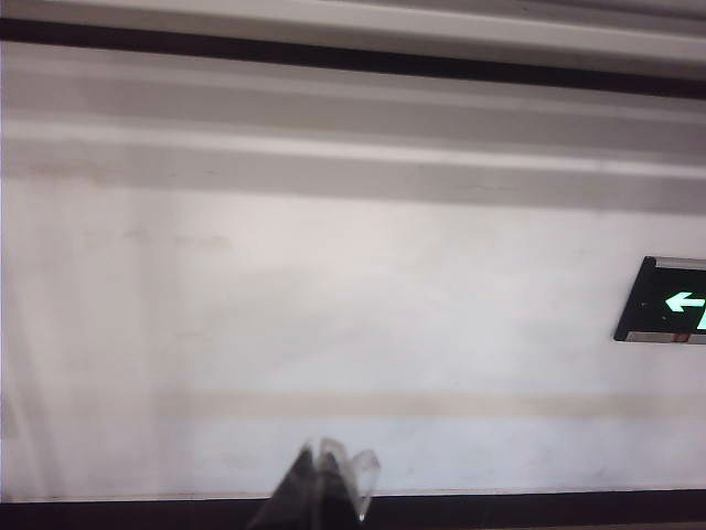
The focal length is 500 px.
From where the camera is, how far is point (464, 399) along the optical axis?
0.71 m

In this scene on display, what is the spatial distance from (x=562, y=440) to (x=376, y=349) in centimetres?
34.8

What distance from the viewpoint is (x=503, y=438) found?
29.69 inches

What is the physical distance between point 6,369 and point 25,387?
0.03m

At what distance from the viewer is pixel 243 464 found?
717mm

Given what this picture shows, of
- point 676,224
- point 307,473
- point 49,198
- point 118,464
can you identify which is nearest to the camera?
point 307,473

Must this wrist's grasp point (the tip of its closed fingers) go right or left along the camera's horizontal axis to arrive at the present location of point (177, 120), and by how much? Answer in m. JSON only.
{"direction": "left", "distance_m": 0.177}

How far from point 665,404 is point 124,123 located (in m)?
0.82

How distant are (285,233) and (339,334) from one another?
152mm

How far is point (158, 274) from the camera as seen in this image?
1.878 feet

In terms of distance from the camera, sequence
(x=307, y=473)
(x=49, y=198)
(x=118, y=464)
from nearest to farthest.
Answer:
(x=307, y=473) < (x=49, y=198) < (x=118, y=464)

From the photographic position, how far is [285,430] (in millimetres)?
697

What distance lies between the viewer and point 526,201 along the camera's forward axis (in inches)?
23.01

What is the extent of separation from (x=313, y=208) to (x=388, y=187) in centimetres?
8.7

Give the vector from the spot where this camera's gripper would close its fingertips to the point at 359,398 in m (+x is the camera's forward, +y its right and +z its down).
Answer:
(0.590, 0.005, 0.142)

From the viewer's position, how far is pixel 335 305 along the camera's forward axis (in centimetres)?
61.4

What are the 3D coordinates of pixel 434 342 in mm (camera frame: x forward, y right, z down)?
(657, 94, 100)

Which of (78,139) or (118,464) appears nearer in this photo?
(78,139)

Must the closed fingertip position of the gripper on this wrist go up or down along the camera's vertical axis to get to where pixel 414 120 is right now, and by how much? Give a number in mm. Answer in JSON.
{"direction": "up", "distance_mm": 191}

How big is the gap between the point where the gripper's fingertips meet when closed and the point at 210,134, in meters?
0.47

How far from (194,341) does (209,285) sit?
0.268ft

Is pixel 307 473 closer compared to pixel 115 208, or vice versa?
pixel 307 473

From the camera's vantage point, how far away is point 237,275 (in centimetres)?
58.2

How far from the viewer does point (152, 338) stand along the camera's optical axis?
0.61 meters

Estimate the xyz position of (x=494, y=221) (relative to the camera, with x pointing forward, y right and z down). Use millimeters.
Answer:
(590, 156, -53)

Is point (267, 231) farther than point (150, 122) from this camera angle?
Yes

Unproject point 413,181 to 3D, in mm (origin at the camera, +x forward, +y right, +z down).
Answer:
(557, 57, -94)
